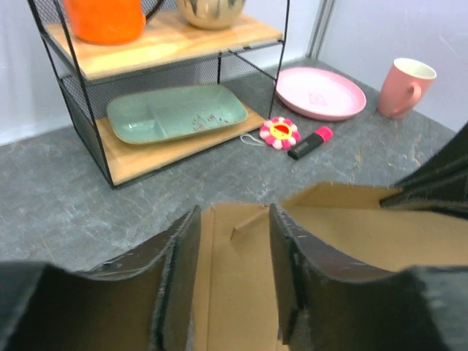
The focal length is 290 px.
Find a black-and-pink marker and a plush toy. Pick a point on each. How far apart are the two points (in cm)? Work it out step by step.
Black-and-pink marker: pixel (324, 133), depth: about 51.7 cm
Plush toy: pixel (278, 131), depth: about 50.4 cm
Difference in the image plane: about 8.4 cm
Depth difference = 51.7 - 50.4 = 1.3 cm
Total distance = sqrt(difference in the image plane^2 + depth difference^2) = sqrt(8.4^2 + 1.3^2) = 8.5 cm
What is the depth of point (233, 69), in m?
0.628
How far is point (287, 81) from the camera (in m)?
0.648
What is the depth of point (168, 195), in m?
0.399
